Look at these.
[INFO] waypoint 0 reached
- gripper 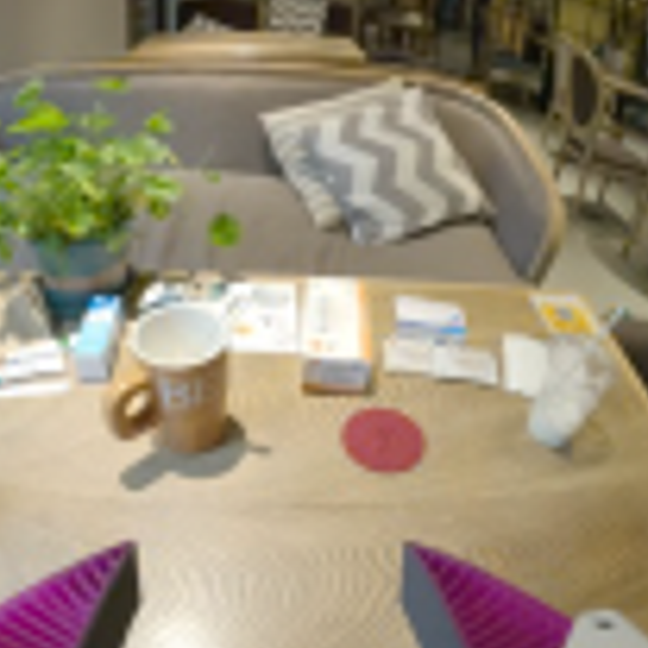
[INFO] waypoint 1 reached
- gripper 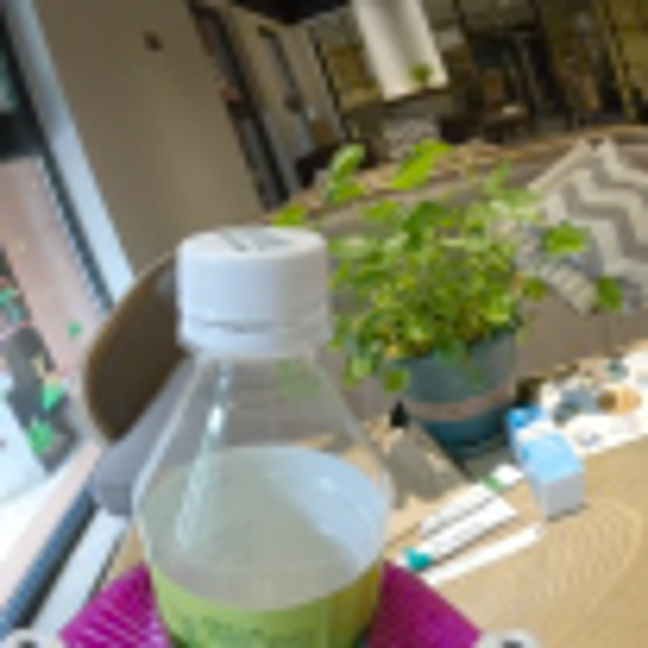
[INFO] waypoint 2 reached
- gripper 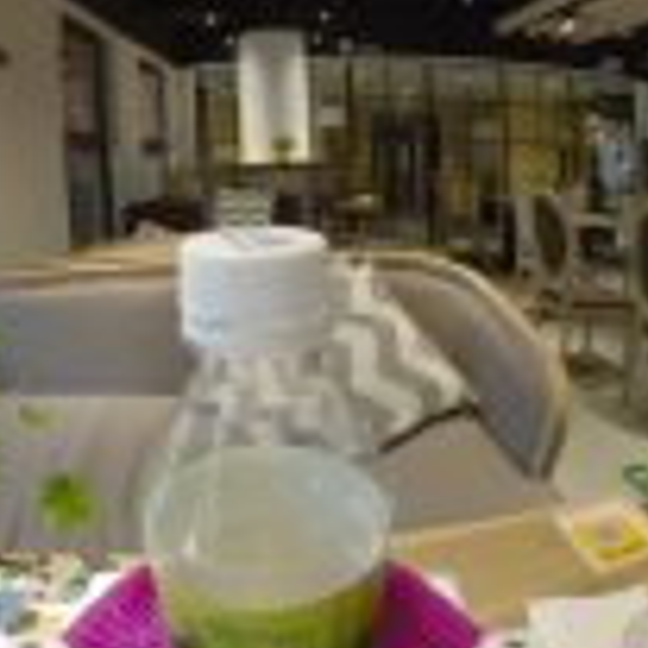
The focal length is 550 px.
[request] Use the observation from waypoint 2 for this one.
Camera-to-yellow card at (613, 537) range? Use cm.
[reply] 47.8
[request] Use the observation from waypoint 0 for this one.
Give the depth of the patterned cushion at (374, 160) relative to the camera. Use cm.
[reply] 137.1
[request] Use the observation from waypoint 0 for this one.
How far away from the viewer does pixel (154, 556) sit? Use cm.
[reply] 43.3
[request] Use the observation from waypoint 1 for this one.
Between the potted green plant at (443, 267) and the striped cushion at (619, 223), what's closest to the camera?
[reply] potted green plant
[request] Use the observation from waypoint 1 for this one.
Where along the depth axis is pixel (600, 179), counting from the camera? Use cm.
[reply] 125.2
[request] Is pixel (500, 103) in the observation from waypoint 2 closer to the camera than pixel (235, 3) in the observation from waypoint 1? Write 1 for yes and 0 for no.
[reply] 0
